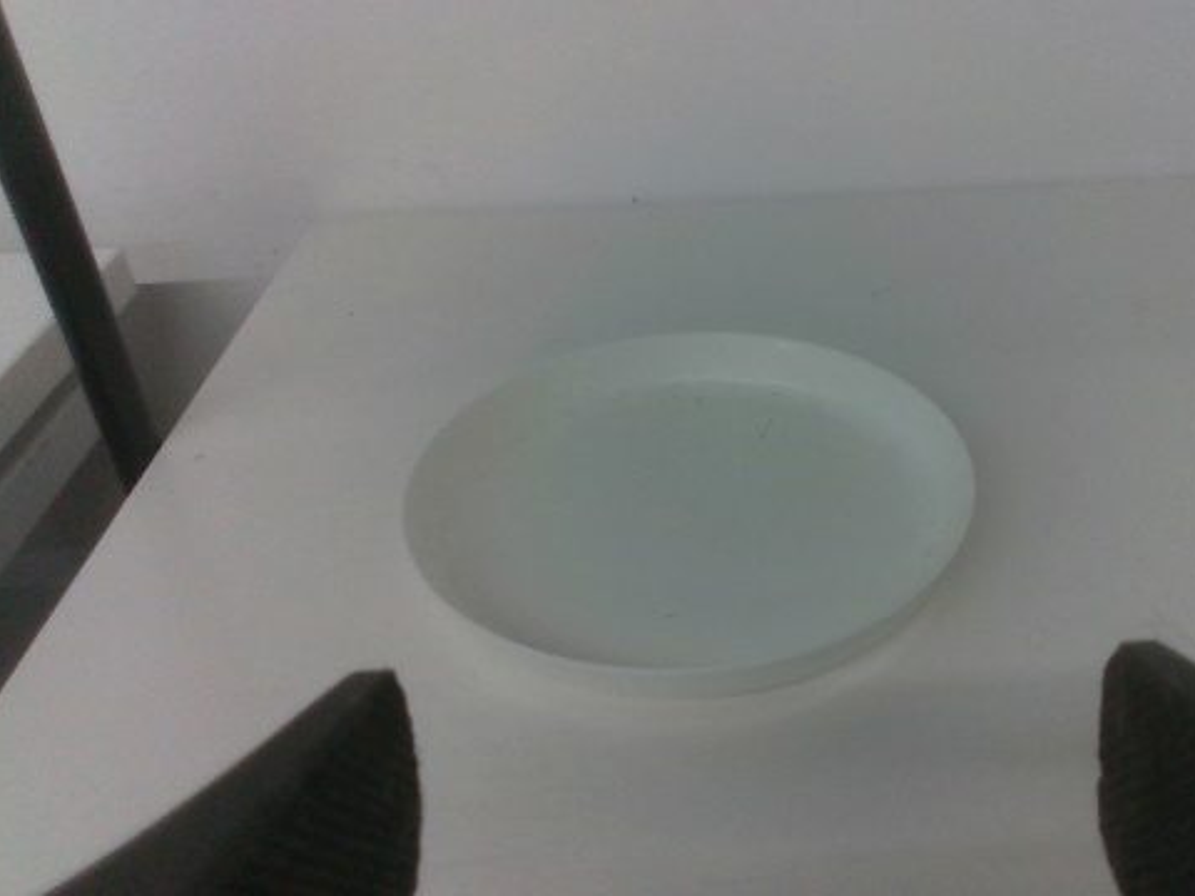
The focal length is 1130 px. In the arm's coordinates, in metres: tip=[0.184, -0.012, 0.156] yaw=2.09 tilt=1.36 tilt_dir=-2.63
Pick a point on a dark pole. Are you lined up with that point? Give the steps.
Dark pole: pixel (65, 270)
Spot straight below the gripper: below the picture
Gap right in the picture ≈ -0.227 m
Gap up in the picture ≈ 0.274 m
Picture right, in the arm's axes = (cos(yaw), sin(yaw)) = (cos(2.09), sin(2.09)) = (-0.496, 0.868)
Picture up, in the arm's axes = (-sin(yaw), cos(yaw)) = (-0.868, -0.496)
Move = gap right · picture right + gap up · picture up = -0.227 · (-0.496, 0.868) + 0.274 · (-0.868, -0.496) = (-0.125, -0.333) m
Target = tip + move = (0.184, -0.012) + (-0.125, -0.333) = (0.059, -0.345) m
Length of the move = √((-0.125)² + (-0.333)²) = 0.356 m
Lined up (within 0.02 m)? 0.356 ≥ 0.02, so no
